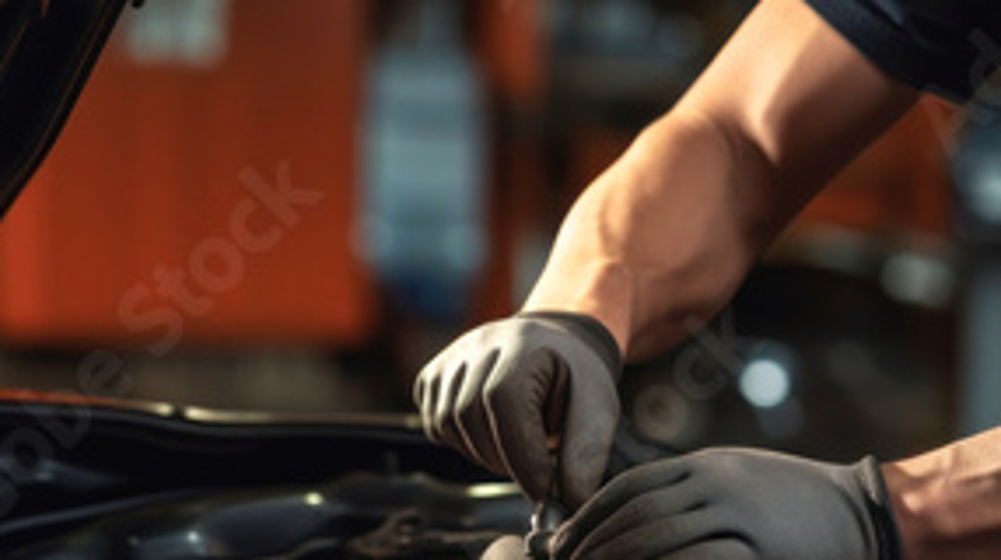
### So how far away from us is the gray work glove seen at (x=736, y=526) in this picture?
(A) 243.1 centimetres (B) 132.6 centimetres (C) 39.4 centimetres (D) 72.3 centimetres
(B) 132.6 centimetres

